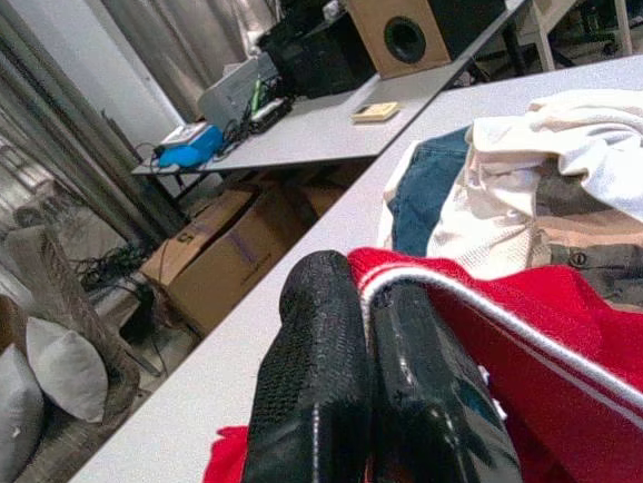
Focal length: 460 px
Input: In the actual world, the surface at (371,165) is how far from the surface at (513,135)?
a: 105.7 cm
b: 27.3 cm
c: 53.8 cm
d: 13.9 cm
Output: c: 53.8 cm
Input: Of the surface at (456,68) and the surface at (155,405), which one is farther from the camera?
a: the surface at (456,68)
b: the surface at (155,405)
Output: a: the surface at (456,68)
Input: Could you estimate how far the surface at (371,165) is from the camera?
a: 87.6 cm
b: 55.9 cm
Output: a: 87.6 cm
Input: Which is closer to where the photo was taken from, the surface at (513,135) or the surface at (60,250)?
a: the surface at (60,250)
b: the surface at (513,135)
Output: b: the surface at (513,135)
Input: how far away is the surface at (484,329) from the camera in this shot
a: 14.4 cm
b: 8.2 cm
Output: b: 8.2 cm
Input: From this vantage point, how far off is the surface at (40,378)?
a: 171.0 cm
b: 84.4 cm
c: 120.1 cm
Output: c: 120.1 cm
